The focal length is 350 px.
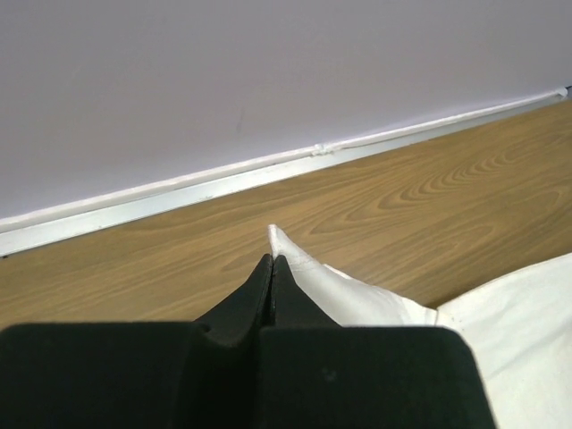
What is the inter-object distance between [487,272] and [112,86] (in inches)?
16.25

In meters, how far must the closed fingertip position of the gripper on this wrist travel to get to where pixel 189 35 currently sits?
0.152

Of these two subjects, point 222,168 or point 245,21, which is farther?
point 222,168

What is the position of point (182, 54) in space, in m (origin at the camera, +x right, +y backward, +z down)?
(-0.067, -0.219, -0.104)

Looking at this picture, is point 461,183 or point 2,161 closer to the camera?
point 2,161

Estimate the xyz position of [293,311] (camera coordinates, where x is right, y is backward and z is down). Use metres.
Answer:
(0.001, -0.086, 0.023)

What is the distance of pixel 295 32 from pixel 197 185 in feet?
0.578

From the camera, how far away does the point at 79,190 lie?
30.1cm

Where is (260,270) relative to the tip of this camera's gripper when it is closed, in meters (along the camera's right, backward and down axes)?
(-0.003, 0.026, -0.001)

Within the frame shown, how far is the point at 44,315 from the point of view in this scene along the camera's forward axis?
269 mm

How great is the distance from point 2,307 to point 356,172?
1.159 ft

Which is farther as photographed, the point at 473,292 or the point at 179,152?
the point at 473,292

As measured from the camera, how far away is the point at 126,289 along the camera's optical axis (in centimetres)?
29.3

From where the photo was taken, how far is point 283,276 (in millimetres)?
115

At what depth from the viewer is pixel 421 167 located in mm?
441

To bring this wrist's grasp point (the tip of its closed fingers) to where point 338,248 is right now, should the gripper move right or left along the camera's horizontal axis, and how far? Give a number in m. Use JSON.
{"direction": "right", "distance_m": 0.058}

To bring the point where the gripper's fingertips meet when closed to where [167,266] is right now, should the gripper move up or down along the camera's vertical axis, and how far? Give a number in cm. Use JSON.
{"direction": "down", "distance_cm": 2.4}

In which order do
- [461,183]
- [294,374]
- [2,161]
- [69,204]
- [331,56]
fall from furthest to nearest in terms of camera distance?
[461,183] → [69,204] → [331,56] → [2,161] → [294,374]

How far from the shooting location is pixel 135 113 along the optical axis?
0.249 metres

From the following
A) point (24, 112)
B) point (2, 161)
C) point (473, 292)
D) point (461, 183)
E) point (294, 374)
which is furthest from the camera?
point (461, 183)

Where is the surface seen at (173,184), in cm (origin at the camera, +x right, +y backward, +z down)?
(-11.3, -34.6, -3.4)

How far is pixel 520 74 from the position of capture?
0.481 m

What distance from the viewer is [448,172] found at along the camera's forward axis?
450mm

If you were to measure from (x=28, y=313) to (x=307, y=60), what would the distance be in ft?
0.963

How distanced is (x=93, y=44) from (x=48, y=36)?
20mm

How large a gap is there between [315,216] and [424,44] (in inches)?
7.58

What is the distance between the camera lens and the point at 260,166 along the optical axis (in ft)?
1.251
